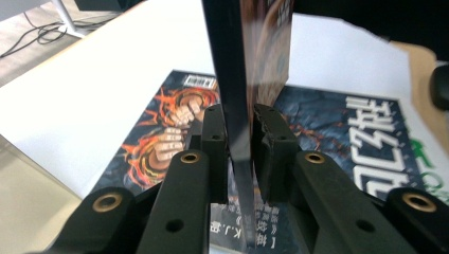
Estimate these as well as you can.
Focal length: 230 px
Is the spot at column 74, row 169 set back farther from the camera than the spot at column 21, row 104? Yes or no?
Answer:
No.
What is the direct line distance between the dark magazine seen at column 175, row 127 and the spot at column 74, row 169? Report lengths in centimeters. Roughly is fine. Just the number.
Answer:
11
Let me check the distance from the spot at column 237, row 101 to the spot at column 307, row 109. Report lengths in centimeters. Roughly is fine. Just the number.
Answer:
19
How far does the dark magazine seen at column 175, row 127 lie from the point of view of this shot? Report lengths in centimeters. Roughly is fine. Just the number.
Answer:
23
